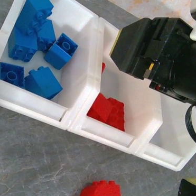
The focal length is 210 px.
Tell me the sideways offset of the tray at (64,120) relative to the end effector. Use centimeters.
left by 1.4 centimeters
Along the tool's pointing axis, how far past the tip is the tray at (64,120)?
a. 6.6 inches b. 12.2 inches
a
